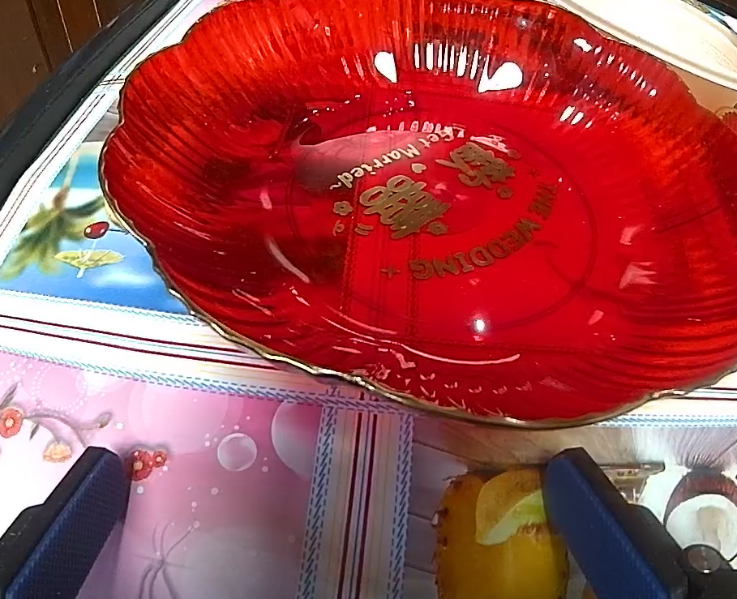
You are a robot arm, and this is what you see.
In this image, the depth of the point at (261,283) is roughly 5.5 inches.
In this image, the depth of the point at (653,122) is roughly 6.6 inches.
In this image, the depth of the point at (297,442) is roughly 4.6 inches.
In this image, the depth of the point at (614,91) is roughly 7.0 inches.
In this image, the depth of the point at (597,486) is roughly 3.6 inches.
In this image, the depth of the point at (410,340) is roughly 5.4 inches.
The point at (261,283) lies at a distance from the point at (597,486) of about 4.0 inches.
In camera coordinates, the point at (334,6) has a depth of 7.3 inches.
